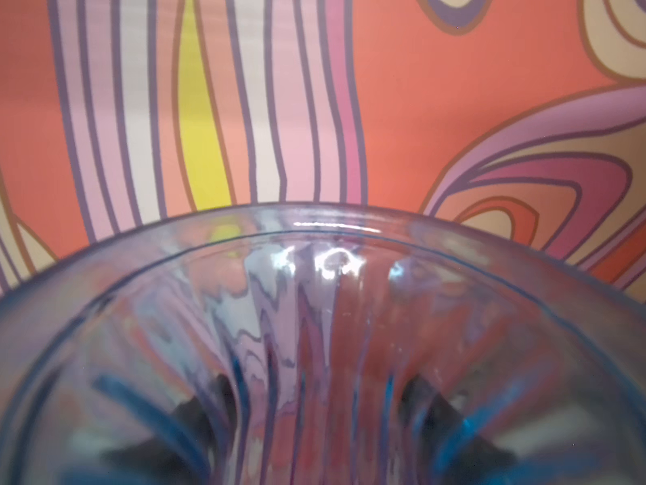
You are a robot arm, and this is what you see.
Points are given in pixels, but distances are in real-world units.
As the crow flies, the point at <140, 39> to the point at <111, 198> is 8.8 cm.
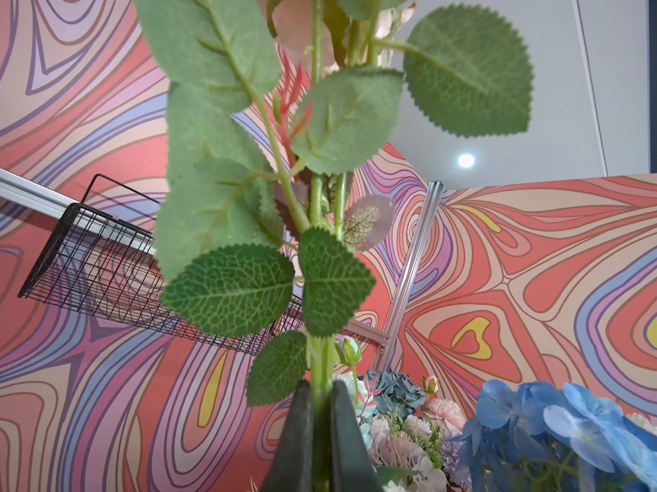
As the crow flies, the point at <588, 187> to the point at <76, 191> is 98.9 cm.
